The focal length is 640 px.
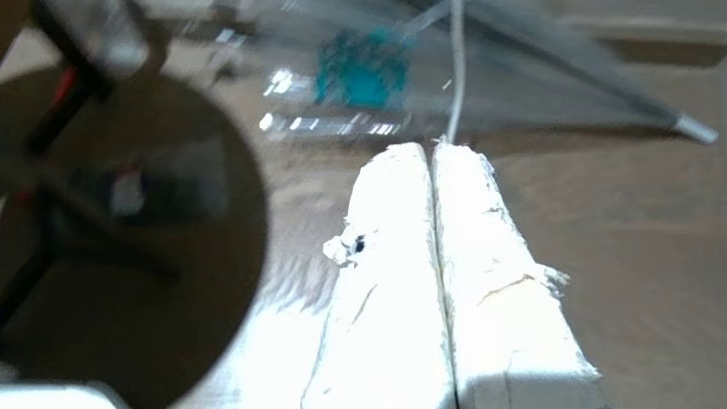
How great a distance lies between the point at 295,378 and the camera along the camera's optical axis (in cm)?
74.7

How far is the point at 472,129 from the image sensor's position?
0.766 meters

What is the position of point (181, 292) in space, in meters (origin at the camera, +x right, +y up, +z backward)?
(-0.222, -0.106, -0.783)

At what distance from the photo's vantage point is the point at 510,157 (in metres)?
0.791

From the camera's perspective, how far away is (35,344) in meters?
0.774

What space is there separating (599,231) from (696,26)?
280mm

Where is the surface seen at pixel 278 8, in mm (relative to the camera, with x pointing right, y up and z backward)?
(-88, 204, -665)

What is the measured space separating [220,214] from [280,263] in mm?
102

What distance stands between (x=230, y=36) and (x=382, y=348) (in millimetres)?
850

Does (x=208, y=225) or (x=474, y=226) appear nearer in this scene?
(x=474, y=226)

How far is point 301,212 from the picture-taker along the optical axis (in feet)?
2.629

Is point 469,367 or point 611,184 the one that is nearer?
point 469,367

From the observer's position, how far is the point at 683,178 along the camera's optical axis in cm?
77.2

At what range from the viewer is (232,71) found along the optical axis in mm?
869

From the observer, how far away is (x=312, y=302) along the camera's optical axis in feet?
2.524

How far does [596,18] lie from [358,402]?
804 mm

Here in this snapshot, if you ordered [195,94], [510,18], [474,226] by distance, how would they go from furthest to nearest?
[195,94] > [510,18] > [474,226]

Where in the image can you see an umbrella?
(449, 31)
